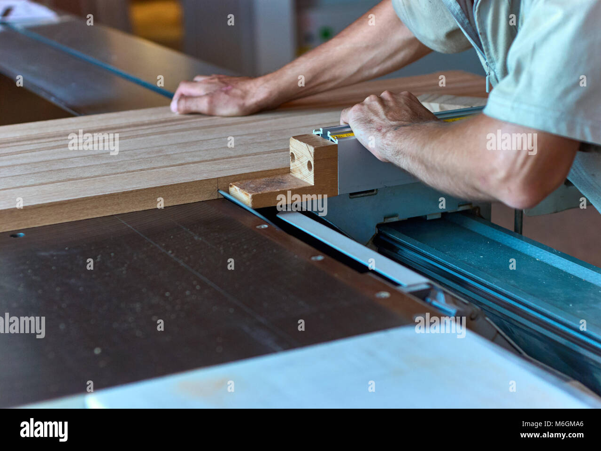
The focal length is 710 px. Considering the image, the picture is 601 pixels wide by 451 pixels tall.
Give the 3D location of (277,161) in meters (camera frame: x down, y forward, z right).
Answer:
(-0.11, 1.19, -0.04)

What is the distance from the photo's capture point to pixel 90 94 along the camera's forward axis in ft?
6.08

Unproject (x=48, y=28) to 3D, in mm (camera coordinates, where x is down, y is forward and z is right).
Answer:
(-756, 2730, -966)

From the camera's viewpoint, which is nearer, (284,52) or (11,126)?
(11,126)

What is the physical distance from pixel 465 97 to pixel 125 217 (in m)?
0.79

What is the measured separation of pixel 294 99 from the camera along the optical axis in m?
1.52

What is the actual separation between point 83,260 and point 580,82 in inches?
24.9

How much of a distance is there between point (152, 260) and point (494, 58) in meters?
0.63

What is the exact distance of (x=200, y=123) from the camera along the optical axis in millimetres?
1399

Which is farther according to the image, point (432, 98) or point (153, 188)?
point (432, 98)

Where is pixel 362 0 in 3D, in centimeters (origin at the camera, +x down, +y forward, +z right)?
(-138, 435, 38)

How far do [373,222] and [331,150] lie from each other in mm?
164

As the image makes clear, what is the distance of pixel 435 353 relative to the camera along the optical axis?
0.67 m

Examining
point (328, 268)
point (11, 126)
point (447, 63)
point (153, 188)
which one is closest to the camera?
point (328, 268)

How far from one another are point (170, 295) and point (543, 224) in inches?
109

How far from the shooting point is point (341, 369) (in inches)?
25.4

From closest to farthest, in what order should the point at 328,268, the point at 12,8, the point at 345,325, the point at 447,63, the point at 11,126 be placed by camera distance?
the point at 345,325
the point at 328,268
the point at 11,126
the point at 12,8
the point at 447,63

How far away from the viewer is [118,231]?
3.25ft

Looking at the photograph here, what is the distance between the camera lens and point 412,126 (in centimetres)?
105

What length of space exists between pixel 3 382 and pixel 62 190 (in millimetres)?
445

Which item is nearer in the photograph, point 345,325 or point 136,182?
point 345,325

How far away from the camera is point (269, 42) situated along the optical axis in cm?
470

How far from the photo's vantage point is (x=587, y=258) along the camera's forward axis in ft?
9.65
